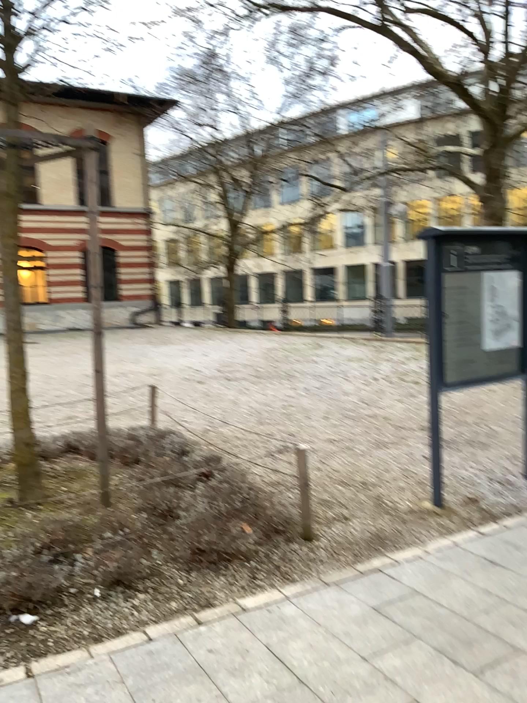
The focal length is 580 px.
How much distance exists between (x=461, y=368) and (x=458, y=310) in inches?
16.4

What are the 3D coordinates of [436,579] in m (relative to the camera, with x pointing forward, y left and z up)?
(3.06, -0.92, -1.24)

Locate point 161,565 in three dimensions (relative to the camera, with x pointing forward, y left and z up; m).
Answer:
(3.17, 0.55, -1.21)

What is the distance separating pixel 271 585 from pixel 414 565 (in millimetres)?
809

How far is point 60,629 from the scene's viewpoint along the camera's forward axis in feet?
8.73

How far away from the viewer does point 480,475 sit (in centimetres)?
469

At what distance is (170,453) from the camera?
4.72 m

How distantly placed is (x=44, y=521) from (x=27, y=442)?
82 cm

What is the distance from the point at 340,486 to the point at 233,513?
117 centimetres

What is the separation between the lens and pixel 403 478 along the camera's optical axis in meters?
4.73

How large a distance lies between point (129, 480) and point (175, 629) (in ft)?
5.32

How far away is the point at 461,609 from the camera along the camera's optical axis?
2762 mm

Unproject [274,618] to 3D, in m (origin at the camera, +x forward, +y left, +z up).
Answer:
(2.72, -0.06, -1.28)

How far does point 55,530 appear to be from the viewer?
339 cm

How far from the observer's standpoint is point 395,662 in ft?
7.77

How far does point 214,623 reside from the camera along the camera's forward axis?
270cm

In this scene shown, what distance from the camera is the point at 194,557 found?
3.37m
